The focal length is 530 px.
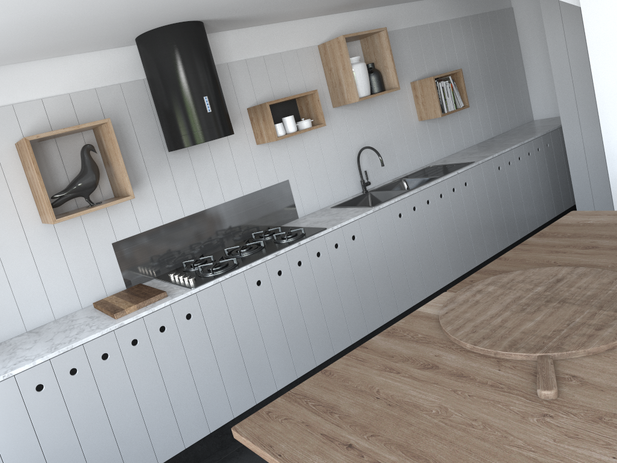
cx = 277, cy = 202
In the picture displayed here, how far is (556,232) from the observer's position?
221cm

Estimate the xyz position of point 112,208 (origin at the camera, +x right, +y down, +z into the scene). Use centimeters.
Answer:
(-98, 4, 316)

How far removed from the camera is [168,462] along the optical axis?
2735mm

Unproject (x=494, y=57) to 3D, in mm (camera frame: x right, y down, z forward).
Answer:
(2151, -1446, 5298)

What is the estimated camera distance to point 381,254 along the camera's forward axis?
142 inches

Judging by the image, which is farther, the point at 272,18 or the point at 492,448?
the point at 272,18

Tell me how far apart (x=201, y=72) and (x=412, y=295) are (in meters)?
2.10

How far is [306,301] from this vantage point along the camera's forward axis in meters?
3.24

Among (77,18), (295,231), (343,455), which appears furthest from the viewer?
(295,231)

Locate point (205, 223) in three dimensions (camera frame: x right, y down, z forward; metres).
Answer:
(-0.48, 0.14, 3.49)

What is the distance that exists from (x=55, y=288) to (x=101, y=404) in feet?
2.50

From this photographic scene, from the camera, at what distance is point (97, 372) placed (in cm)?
254

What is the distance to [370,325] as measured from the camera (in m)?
3.53

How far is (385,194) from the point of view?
13.2 ft

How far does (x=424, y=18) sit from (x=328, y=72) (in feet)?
4.35

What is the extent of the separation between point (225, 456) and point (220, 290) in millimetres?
871

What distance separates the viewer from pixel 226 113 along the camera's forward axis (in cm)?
317

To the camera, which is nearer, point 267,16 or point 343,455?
point 343,455

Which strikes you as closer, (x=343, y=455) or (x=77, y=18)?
(x=343, y=455)

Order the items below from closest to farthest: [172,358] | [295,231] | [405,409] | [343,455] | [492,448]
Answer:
[492,448]
[343,455]
[405,409]
[172,358]
[295,231]

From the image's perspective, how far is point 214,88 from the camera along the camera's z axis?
3099mm

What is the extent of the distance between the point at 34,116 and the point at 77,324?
1153mm

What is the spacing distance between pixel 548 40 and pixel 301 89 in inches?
87.3
